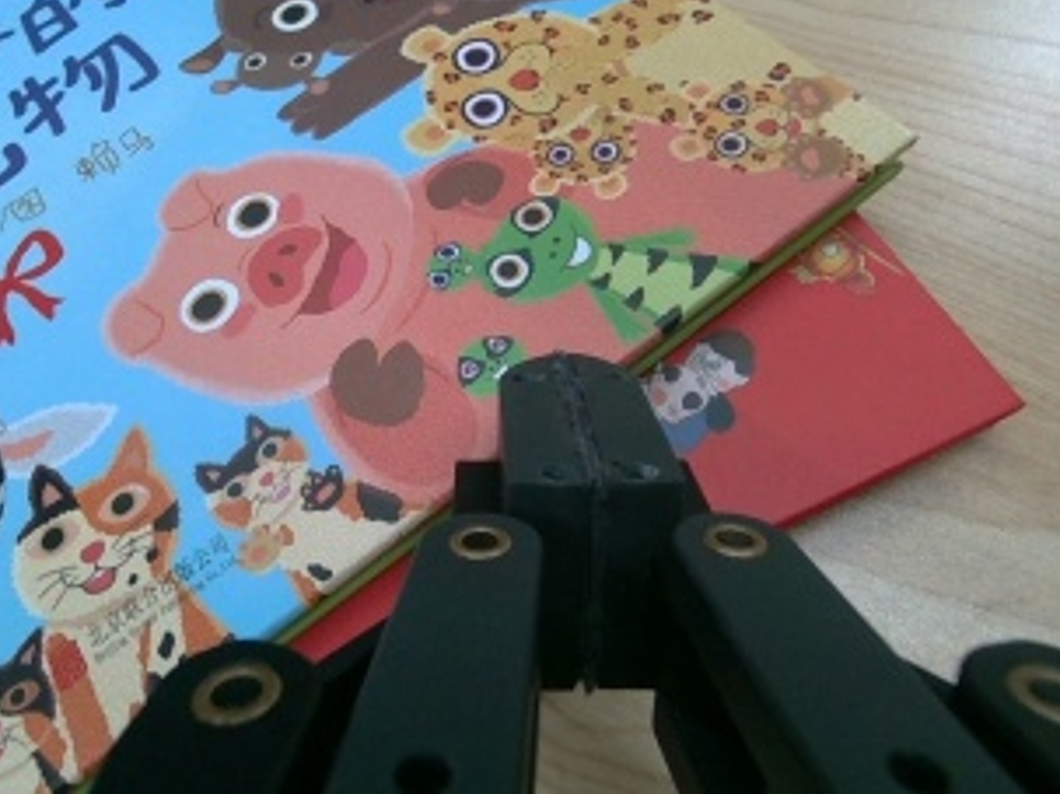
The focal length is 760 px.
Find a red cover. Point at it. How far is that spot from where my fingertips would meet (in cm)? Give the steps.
Where the fingertips would meet: pixel (558, 418), depth ≈ 11.2 cm
Red cover: pixel (869, 386), depth ≈ 11.0 cm
Forward = object depth - fingertip depth = 11.0 - 11.2 = -0.2 cm
Right of the fingertips ≈ 4.5 cm
Down from the fingertips ≈ -0.5 cm
Straight-line distance = √(forward² + right² + down²) = √((-0.2)² + 4.5² + (-0.5)²) = 4.5 cm
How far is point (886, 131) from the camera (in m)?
0.120
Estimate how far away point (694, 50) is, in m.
0.133
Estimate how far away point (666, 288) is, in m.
0.114
